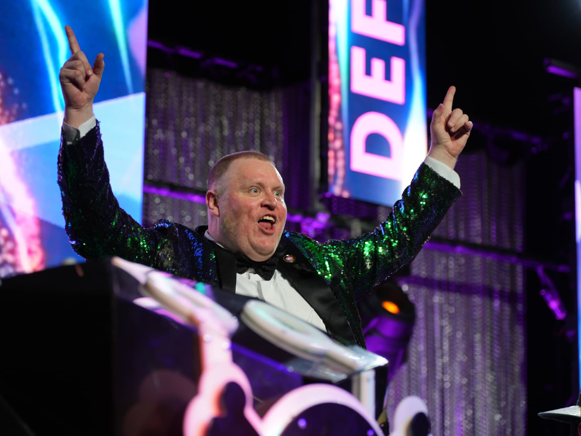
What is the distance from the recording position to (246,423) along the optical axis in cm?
188

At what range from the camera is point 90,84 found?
317 cm

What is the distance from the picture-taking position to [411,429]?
200cm

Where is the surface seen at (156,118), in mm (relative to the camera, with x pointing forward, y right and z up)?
(8620, -706, 520)

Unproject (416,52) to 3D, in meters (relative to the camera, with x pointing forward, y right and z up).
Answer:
(9.34, 0.72, 0.94)

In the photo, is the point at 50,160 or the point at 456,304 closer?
the point at 50,160

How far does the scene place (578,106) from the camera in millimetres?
10545

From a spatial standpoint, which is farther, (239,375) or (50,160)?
(50,160)

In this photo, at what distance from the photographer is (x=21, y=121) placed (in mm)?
6180

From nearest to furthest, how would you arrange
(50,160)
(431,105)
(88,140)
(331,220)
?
1. (88,140)
2. (50,160)
3. (331,220)
4. (431,105)

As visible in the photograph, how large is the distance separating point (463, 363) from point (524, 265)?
0.89 metres

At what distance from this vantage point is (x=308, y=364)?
77.4 inches

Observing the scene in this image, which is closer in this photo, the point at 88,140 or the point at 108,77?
the point at 88,140

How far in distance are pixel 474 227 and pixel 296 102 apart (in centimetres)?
212

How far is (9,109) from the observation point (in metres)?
6.17

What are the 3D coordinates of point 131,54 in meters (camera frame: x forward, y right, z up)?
(6.80, -0.66, 0.68)

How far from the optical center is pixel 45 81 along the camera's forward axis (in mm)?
6333

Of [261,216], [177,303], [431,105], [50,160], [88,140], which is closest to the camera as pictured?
[177,303]

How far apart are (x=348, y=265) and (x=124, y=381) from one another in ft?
7.59

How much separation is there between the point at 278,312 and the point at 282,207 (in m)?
2.02

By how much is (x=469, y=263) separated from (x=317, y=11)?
2.82 m

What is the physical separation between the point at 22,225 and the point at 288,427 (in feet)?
13.9

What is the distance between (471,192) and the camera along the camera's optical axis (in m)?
11.0
